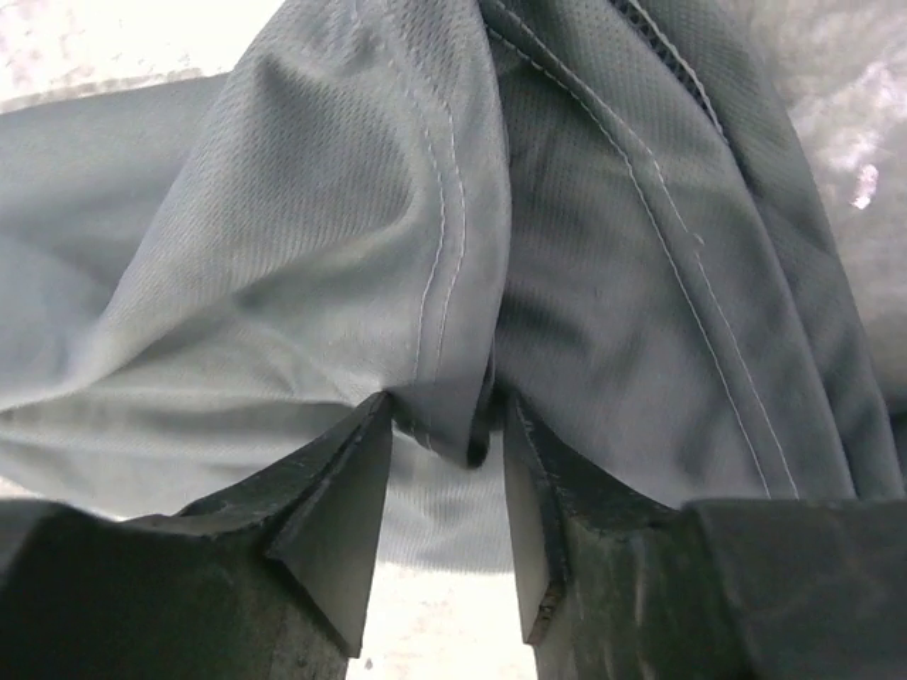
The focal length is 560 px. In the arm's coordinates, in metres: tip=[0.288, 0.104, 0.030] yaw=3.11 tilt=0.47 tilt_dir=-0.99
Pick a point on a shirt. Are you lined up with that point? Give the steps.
Shirt: pixel (284, 213)
Spot straight below the gripper: (445, 406)
Offset right in the image: about -0.033 m
Offset up in the image: about 0.053 m
Image right, in the arm's axes = (cos(yaw), sin(yaw)) = (cos(3.11), sin(3.11)) = (-1.000, 0.032)
Image up, in the arm's axes = (-sin(yaw), cos(yaw)) = (-0.032, -1.000)
Move = offset right * image right + offset up * image up = -0.033 * (-1.000, 0.032) + 0.053 * (-0.032, -1.000) = (0.031, -0.054) m
New position = tip + move = (0.288, 0.104) + (0.031, -0.054) = (0.319, 0.050) m
Length of the move = sqrt(0.031^2 + (-0.054)^2) = 0.062 m
Lined up (within 0.02 m)? 0.062 >= 0.02, so no
